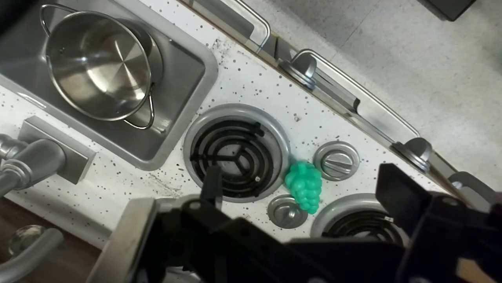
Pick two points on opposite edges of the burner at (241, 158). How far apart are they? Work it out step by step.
Physical size ~ 10.3 cm
Edges: (190, 158), (271, 158)
Size in the image = 271 - 190 = 81 px
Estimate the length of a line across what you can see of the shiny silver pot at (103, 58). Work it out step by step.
Physical size ~ 14.2 cm
Edges: (46, 53), (159, 80)
Size in the image = sqrt((159 - 46)**2 + (80 - 53)**2) = 116 px
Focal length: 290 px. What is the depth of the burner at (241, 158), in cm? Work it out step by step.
Depth = focal length * physical size / size in the image = 290 * 10.3 / 81 = 36.9 cm
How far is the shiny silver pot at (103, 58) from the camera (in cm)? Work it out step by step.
Depth = focal length * physical size / size in the image = 290 * 14.2 / 116 = 35.5 cm
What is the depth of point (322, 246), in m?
0.09
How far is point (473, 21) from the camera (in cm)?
79.5
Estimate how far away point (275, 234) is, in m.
0.41
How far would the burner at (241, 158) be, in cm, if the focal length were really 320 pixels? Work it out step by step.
Depth = focal length * physical size / size in the image = 320 * 10.3 / 81 = 40.7 cm
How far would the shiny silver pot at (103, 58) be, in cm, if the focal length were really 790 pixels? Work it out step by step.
Depth = focal length * physical size / size in the image = 790 * 14.2 / 116 = 96.7 cm
